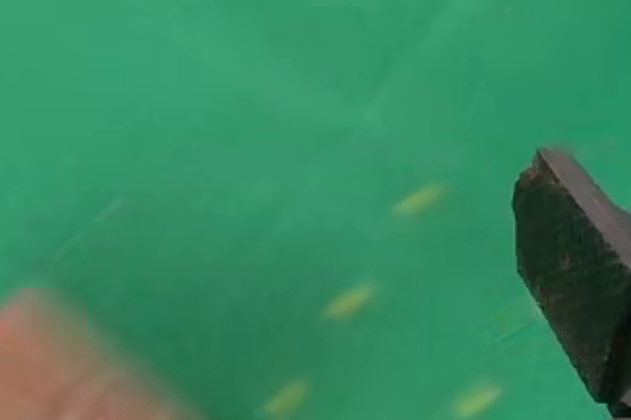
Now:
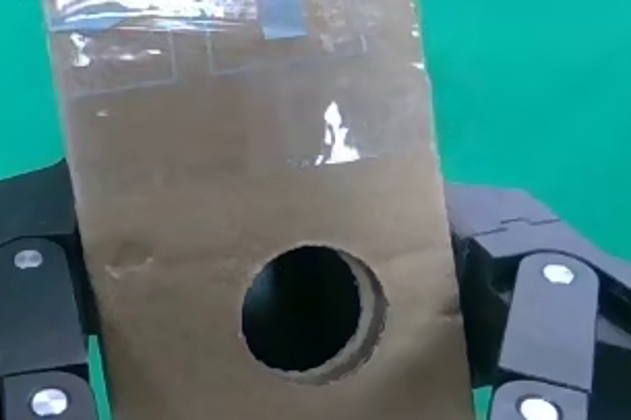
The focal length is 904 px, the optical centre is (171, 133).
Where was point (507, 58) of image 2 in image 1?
out of view
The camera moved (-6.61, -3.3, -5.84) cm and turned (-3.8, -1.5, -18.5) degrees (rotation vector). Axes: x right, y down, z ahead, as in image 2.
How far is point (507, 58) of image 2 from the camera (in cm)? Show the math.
Match in image 1: out of view, so can't triangulate
Depth by eye: about 55.2 cm
